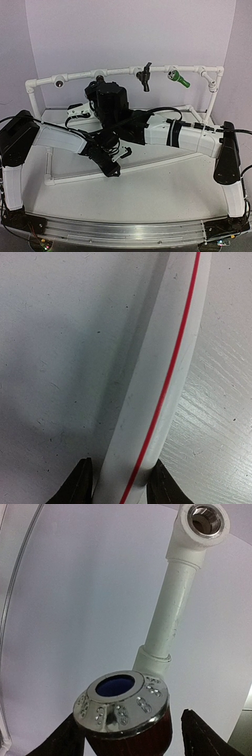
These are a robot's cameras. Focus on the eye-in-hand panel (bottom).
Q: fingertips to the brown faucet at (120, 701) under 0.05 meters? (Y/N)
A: Y
